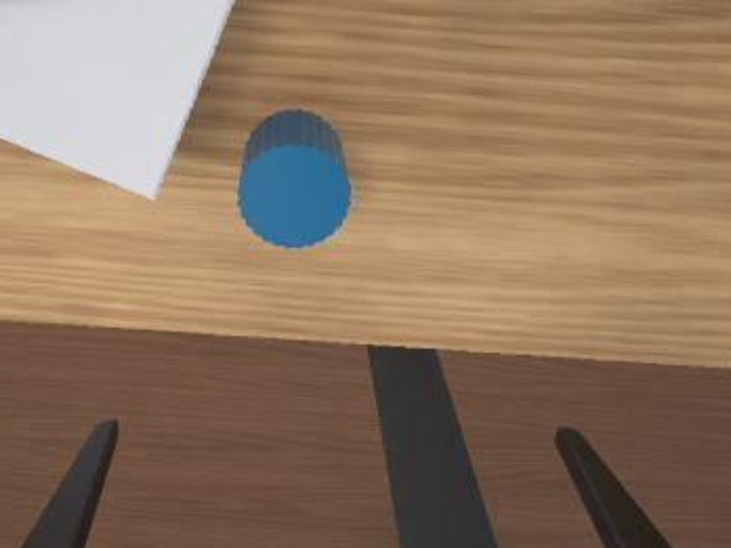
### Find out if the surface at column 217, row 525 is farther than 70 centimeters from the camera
Yes.

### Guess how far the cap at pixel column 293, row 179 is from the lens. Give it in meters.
That's 0.180 meters.

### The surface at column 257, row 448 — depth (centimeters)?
It's 148.2 centimeters away.

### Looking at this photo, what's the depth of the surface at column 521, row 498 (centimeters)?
Around 163.8 centimeters.

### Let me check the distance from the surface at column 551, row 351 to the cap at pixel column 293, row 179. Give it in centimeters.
~13.3 centimeters

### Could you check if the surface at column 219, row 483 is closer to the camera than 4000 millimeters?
Yes.

